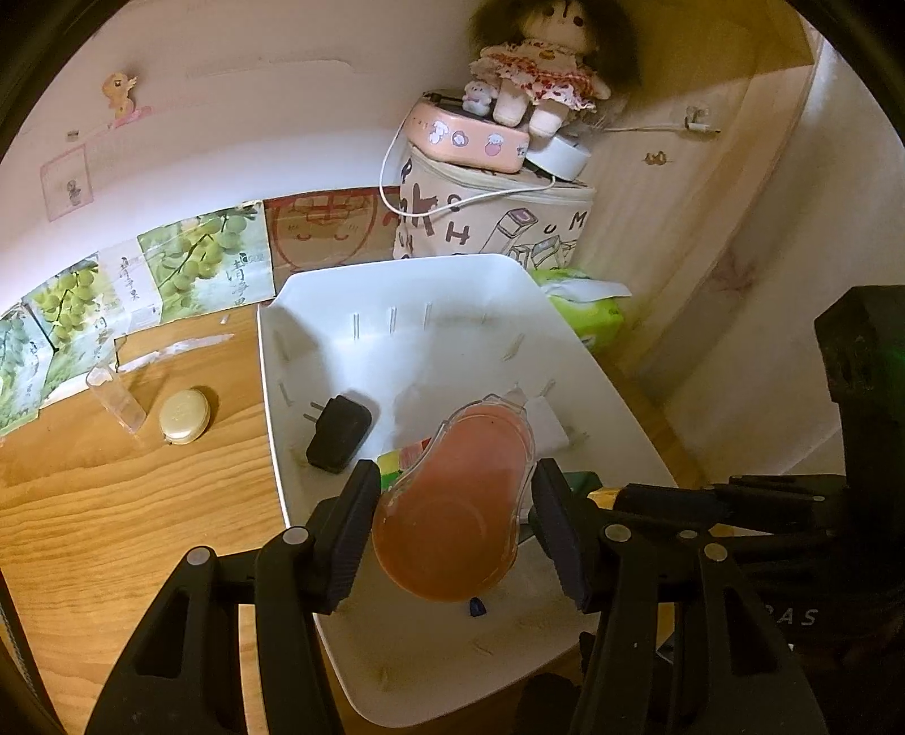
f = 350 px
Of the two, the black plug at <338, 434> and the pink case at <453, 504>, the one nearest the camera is the pink case.
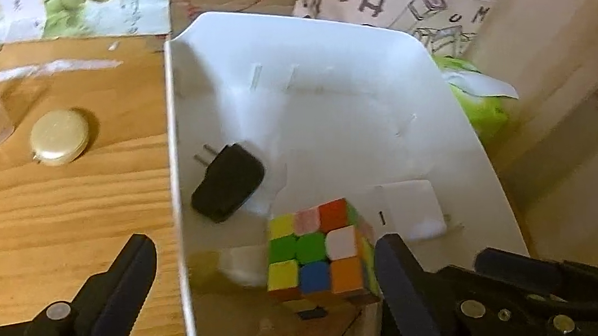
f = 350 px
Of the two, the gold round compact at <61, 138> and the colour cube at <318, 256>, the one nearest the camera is the colour cube.
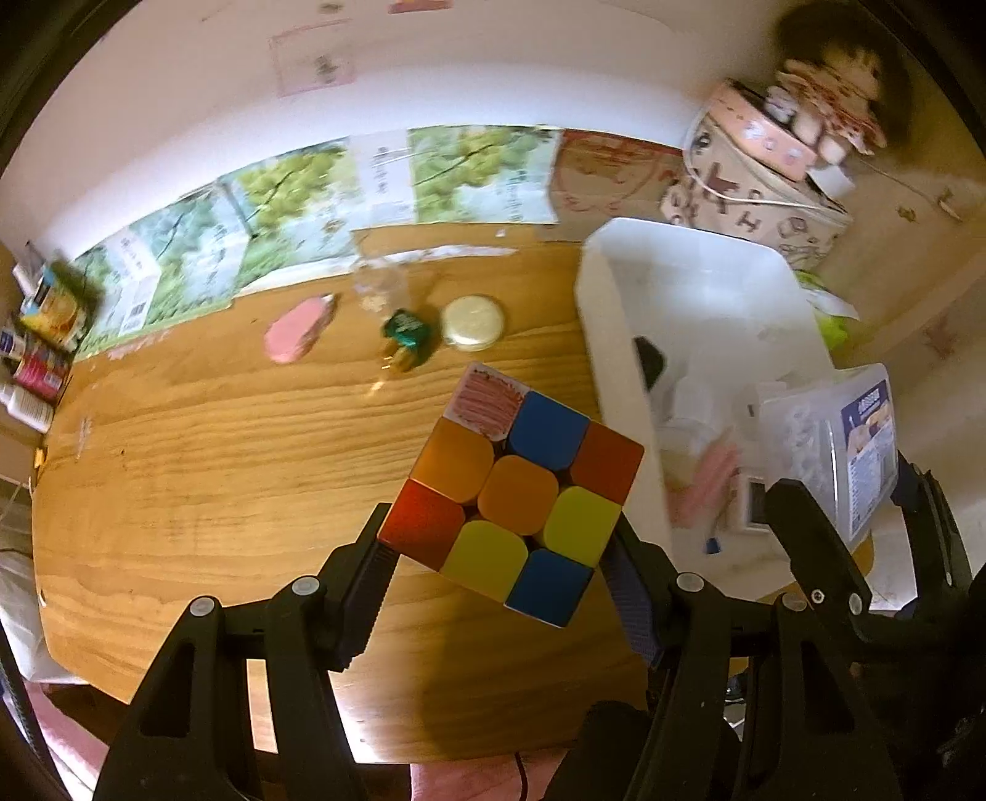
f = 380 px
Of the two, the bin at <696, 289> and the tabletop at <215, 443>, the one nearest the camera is the tabletop.
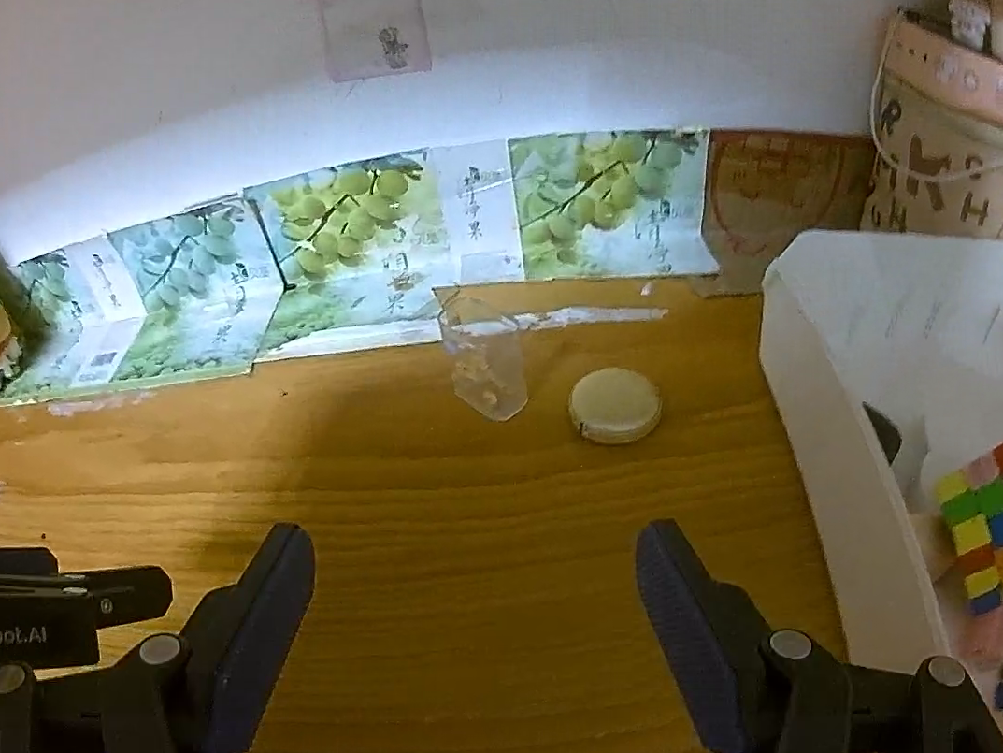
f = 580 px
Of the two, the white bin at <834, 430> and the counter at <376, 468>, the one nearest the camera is the white bin.
